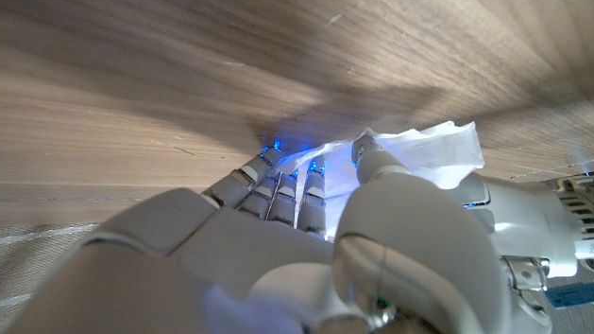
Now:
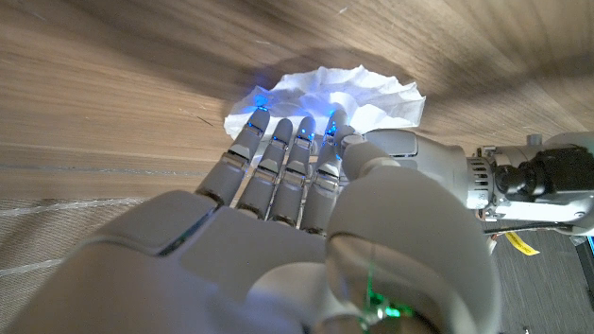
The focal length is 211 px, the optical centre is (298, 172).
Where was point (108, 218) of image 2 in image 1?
hidden
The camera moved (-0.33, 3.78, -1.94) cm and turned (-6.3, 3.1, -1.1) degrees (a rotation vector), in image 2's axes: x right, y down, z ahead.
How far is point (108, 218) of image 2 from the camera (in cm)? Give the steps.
Match in image 1: hidden, so can't triangulate
Depth by eye ≈ 51.7 cm
